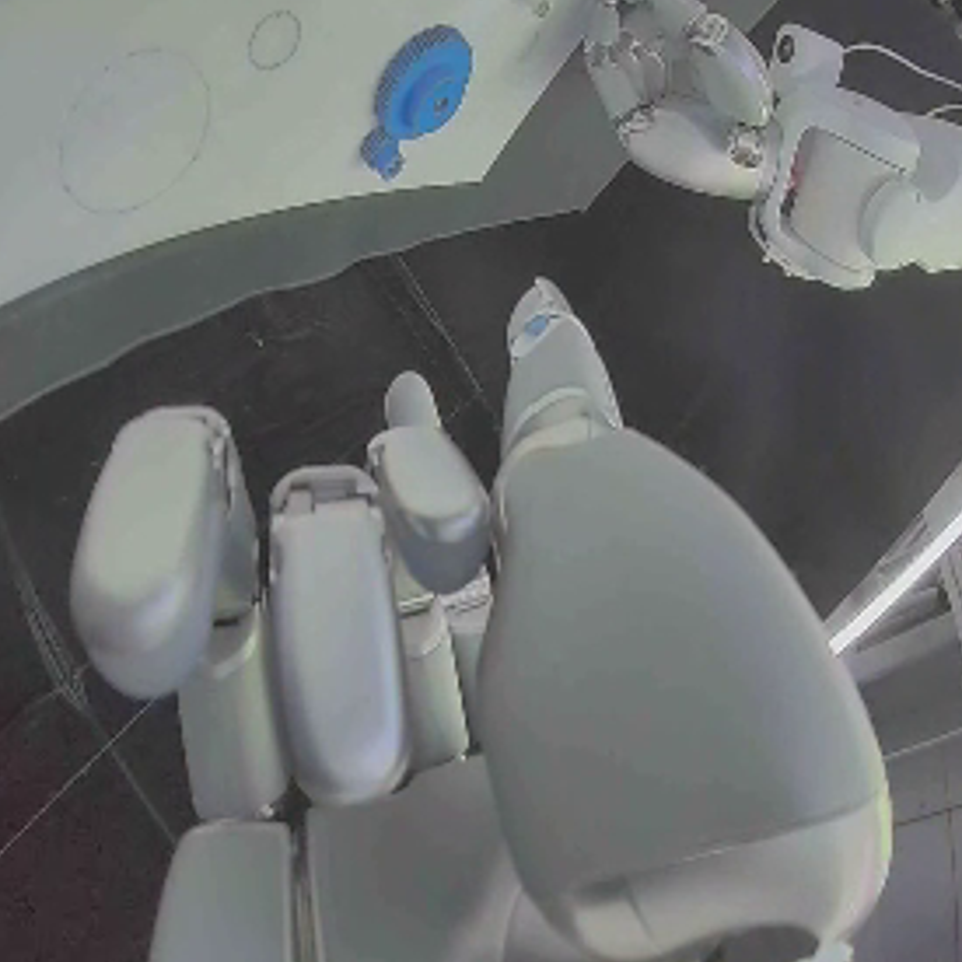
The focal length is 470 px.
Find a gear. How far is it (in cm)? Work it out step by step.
Location: (425, 85)
Opposite edges: (399, 133), (450, 30)
Apparent span = sqrt((450 - 399)^2 + (133 - 30)^2) = 115 px
True span ≈ 5.4 cm
Distance = focal length * true span / apparent span = 470 * 5.4 / 115 = 22.1 cm
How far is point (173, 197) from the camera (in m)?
0.159
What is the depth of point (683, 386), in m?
1.010
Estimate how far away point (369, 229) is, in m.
0.326
